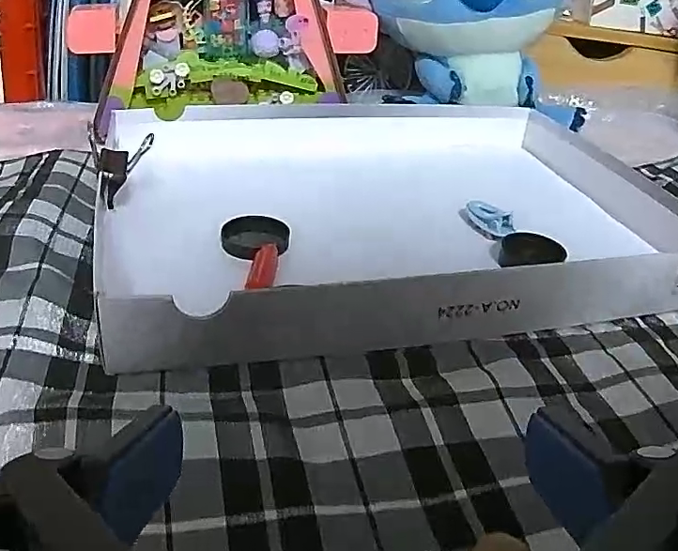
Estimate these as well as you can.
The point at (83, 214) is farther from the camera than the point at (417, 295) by 3.1 inches.
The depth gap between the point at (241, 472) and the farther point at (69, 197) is 5.7 inches.
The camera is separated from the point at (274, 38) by 18.5 inches.
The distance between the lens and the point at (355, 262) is 13.3 inches.
